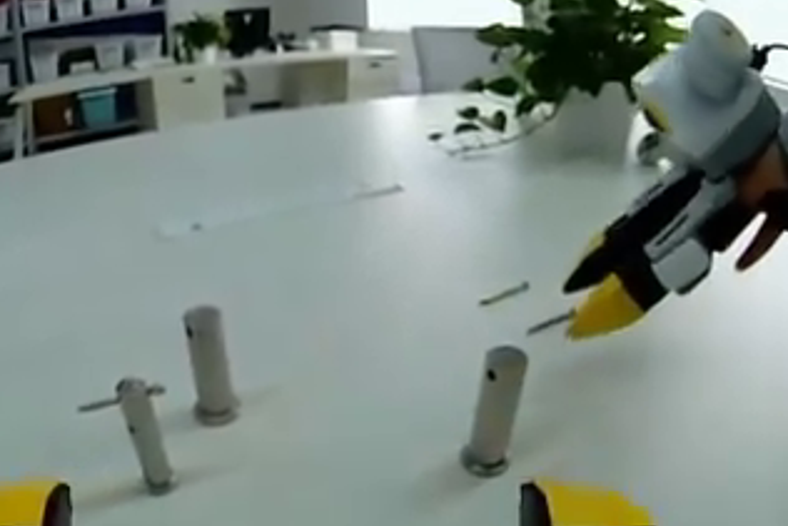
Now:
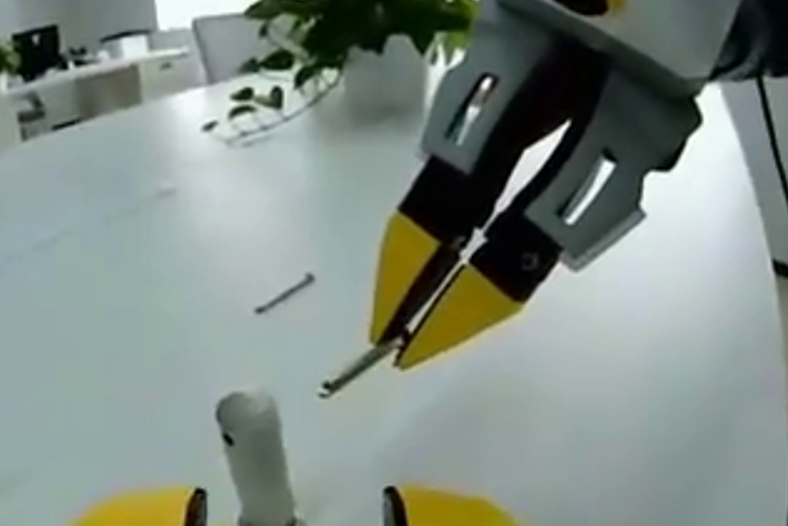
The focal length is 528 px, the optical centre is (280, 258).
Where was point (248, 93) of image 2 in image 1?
[473, 112]
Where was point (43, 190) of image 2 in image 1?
[276, 165]
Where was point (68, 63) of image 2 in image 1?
[277, 46]
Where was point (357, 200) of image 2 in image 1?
[566, 229]
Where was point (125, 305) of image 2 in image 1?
[367, 277]
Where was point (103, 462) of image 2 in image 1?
[350, 394]
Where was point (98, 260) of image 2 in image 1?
[339, 236]
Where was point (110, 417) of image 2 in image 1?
[357, 362]
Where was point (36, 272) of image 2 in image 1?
[280, 236]
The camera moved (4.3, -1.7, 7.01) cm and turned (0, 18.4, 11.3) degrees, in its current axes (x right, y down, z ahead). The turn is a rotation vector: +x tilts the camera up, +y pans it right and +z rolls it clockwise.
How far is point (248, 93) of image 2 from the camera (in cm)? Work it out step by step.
Same point in image 1: (473, 112)
Lens distortion: too large to triangulate
Estimated depth ≈ 73.1 cm
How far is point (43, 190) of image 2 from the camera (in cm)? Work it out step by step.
Same point in image 1: (276, 165)
Lens distortion: too large to triangulate
Estimated depth ≈ 63.1 cm
